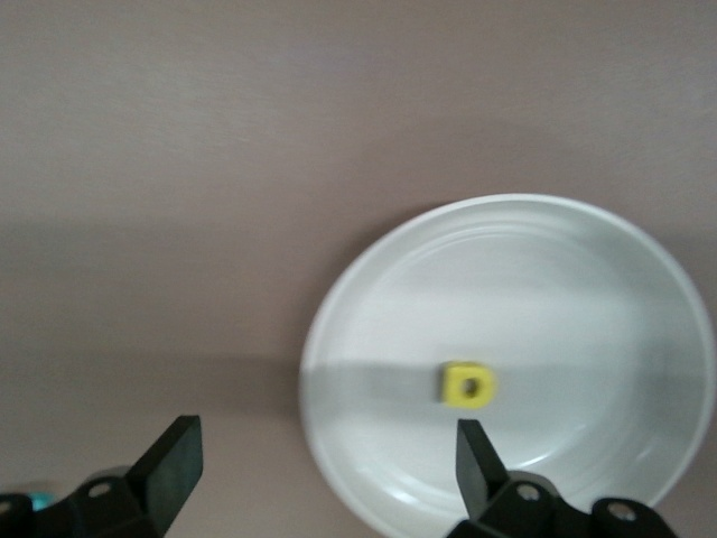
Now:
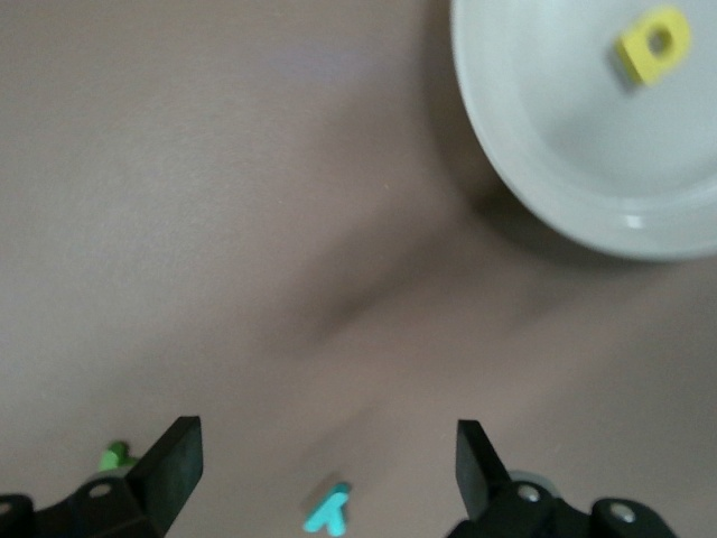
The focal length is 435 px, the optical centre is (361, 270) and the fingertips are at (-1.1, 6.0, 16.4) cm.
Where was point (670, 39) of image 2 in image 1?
[478, 390]
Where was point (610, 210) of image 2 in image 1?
[385, 471]
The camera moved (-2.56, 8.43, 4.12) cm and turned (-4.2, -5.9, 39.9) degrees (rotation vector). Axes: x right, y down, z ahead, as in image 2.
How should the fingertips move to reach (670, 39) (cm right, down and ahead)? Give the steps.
Same point in image 1: (478, 390)
Lens distortion: small
Without the rotation = (478, 390) rotated by (4.2, 5.9, -39.9) degrees = (564, 242)
Shift in y = 242 - 39 = 203 px
Pixels from centre = 242 - 270 = -28 px
Depth = (focal length × move down - pixels from centre × move ahead) / shift = (435 × 8.43 - (-28) × 4.12) / 203 = (3667.05 - (-115.36)) / 203 = 3782.41 / 203 = 18.6 cm
Right of the camera ≈ 13.4 cm
Down from the camera ≈ -10.0 cm
Offset = (right, down, depth) - fingertips = (13.4, -10.0, 18.6) - (-1.1, 6.0, 16.4) = (14.5, -16.0, 2.2) cm
Is that point where the fingertips would close? no
